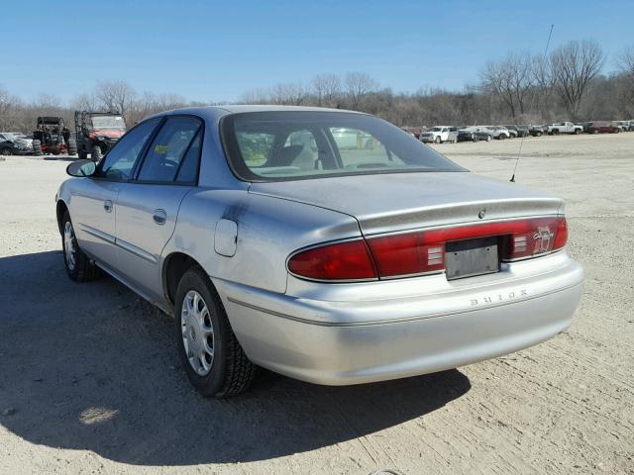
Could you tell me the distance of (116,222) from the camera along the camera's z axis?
162 inches

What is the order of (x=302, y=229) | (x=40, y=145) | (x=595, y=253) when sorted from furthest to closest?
(x=40, y=145), (x=595, y=253), (x=302, y=229)

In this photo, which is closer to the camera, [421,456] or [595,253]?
[421,456]

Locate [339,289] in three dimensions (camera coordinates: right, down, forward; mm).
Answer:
(90, 210, 2371)

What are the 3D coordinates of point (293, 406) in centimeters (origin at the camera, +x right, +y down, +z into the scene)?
(-12, 88, 305)

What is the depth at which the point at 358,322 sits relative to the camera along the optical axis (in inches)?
91.3

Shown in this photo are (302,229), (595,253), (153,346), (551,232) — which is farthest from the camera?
(595,253)

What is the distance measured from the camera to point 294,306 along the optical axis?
2.39 m

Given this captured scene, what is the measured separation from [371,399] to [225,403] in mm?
772

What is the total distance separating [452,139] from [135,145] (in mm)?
57260

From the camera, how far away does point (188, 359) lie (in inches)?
128

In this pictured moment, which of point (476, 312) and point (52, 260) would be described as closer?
point (476, 312)

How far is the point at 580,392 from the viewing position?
3145 millimetres

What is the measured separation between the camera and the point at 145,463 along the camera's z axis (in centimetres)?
254

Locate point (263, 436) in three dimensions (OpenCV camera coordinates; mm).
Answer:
(-253, 934, 2742)

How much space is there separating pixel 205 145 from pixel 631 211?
8405 mm

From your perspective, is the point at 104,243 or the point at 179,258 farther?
the point at 104,243

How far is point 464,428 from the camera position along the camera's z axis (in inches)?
110

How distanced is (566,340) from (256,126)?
245 centimetres

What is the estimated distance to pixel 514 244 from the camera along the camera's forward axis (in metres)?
2.76

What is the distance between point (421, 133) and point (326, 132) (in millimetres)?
57984

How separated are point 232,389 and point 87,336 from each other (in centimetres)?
158

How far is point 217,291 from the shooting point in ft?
9.32
